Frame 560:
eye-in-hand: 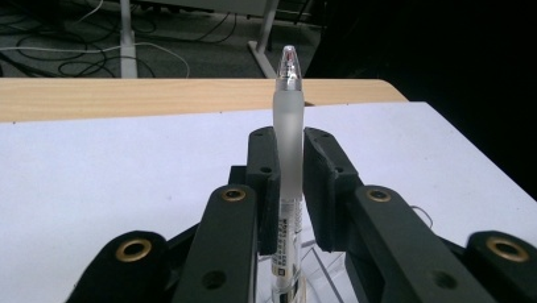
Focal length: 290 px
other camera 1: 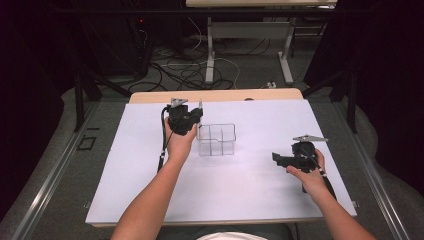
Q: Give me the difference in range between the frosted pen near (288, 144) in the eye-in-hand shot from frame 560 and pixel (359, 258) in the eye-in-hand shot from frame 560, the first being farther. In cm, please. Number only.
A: 2.7
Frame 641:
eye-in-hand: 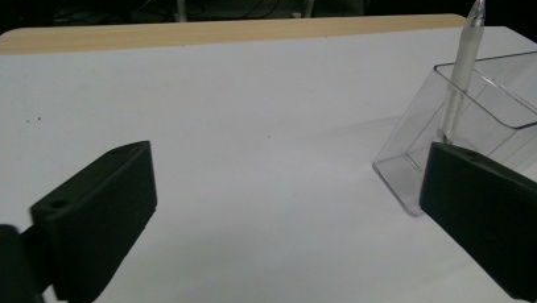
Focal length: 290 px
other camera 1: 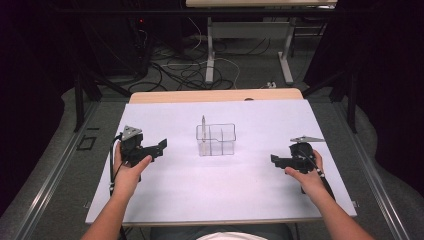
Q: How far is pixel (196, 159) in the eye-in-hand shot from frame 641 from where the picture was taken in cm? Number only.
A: 23.9
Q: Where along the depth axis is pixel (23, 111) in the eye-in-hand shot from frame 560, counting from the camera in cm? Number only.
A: 29.4
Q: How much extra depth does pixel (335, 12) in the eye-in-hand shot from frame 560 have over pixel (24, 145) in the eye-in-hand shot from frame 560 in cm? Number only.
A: 106.1
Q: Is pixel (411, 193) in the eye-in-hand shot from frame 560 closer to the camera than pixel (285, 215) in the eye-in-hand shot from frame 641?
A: Nope
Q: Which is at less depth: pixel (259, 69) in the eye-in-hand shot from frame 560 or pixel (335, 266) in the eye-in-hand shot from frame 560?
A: pixel (335, 266) in the eye-in-hand shot from frame 560
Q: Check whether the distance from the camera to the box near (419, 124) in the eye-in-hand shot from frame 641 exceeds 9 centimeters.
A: Yep
